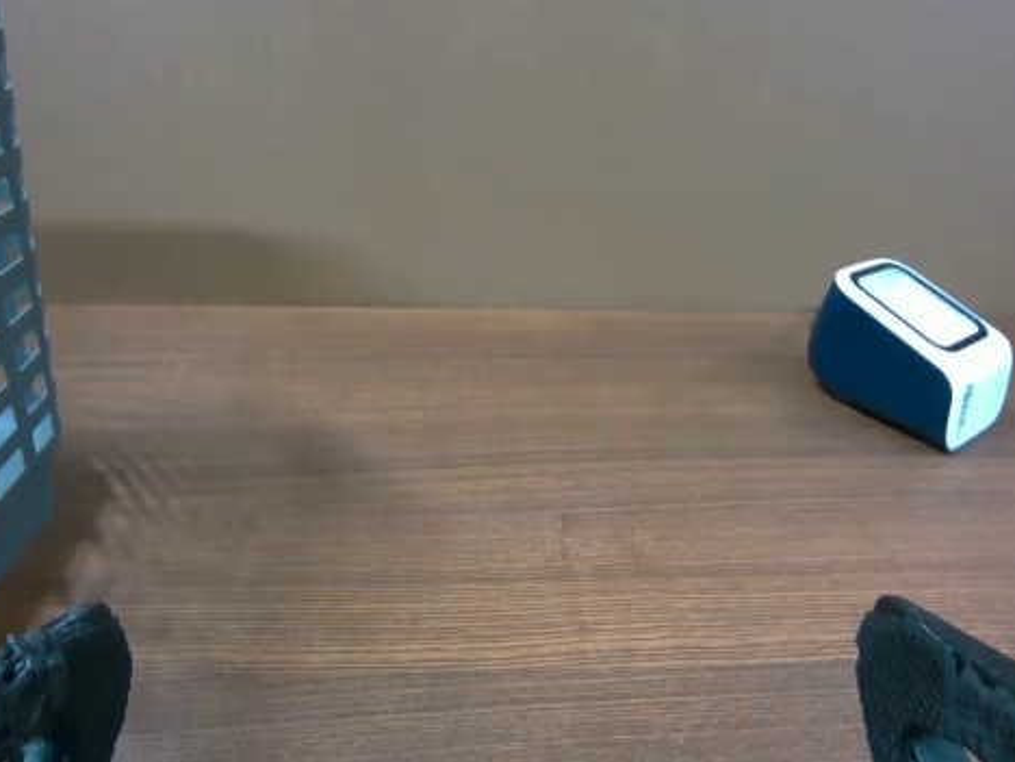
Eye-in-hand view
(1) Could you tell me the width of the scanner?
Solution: 0.133m
